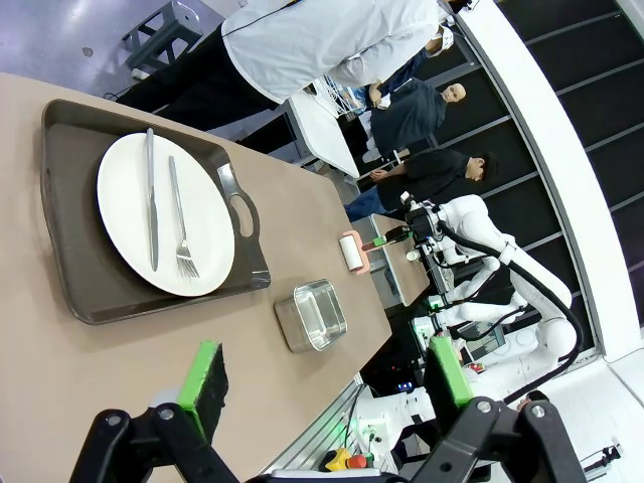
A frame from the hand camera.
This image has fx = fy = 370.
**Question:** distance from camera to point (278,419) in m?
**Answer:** Approx. 0.54 m

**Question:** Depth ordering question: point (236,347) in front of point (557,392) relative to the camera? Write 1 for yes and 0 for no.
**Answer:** 1

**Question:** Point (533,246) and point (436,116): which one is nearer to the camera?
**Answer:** Point (436,116)

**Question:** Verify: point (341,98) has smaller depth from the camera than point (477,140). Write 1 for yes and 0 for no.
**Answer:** 1

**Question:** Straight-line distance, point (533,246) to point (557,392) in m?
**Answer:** Approx. 1.77 m

